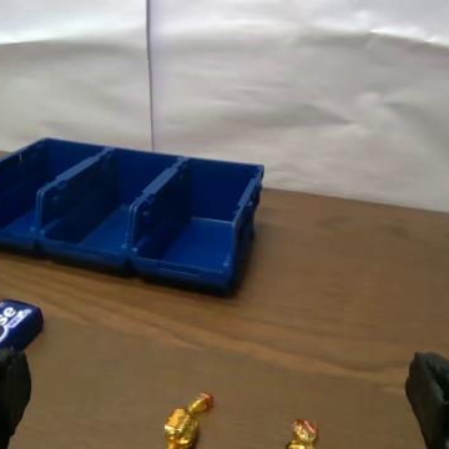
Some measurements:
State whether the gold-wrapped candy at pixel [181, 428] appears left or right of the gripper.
left
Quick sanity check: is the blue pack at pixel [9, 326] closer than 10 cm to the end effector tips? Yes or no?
no
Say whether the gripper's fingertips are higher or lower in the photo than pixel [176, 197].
lower
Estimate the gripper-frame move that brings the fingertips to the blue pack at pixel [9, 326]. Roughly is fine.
left 17 cm, down 14 cm, forward 16 cm
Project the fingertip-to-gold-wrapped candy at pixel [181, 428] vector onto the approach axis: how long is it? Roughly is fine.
10 cm
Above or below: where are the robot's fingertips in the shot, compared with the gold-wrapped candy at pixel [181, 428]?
above
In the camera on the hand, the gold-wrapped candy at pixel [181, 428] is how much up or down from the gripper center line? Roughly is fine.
down 16 cm
